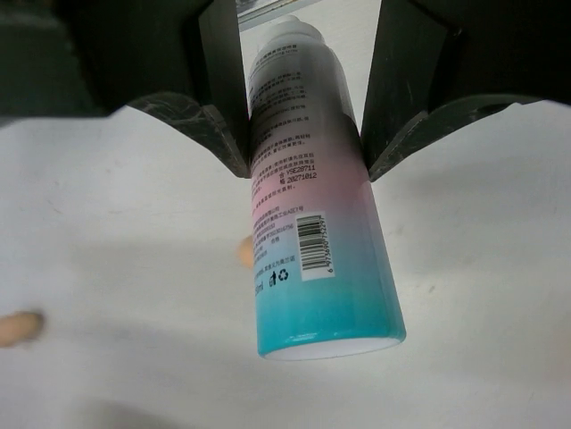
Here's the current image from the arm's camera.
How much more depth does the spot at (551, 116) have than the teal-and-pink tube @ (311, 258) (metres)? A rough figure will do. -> 0.12
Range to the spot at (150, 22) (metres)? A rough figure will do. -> 0.05
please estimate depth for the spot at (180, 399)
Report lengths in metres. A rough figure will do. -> 0.32
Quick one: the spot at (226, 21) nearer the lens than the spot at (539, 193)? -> yes
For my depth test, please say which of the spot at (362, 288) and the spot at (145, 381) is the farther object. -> spot at (145, 381)
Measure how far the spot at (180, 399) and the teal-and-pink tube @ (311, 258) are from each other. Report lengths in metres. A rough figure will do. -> 0.29
